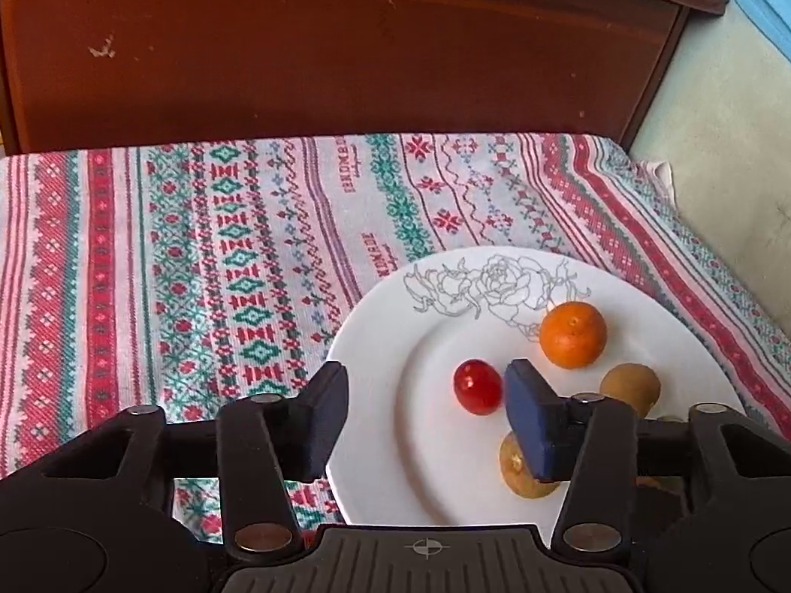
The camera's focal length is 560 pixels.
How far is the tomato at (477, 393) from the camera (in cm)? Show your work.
Actual span ≈ 2.3 cm
Edges: (477, 359), (477, 415)
Span in the image = 415 − 359 = 56 px
Distance from the camera = focal length × actual span / span in the image = 560 × 2.3 / 56 = 23.0 cm
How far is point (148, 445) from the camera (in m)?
0.078
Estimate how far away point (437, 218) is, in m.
0.318
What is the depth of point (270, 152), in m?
0.299
